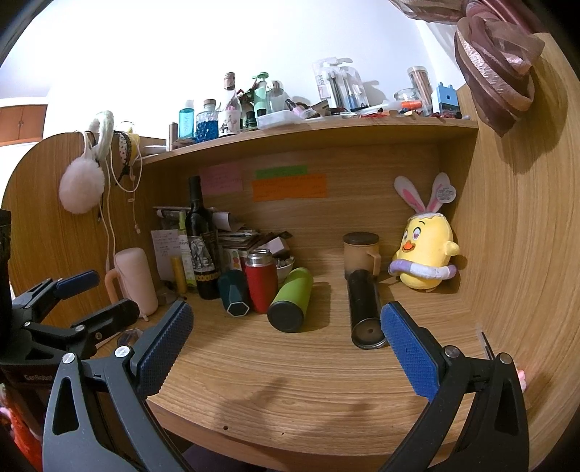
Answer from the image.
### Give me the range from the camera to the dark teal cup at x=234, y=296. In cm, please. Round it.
43 cm

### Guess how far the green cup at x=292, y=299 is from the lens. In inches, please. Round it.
15 in

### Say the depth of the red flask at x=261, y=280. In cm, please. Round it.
42 cm

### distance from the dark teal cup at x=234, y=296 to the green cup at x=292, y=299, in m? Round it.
0.13 m

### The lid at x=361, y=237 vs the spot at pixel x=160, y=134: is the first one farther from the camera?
no

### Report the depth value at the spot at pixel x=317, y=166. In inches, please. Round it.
22 in

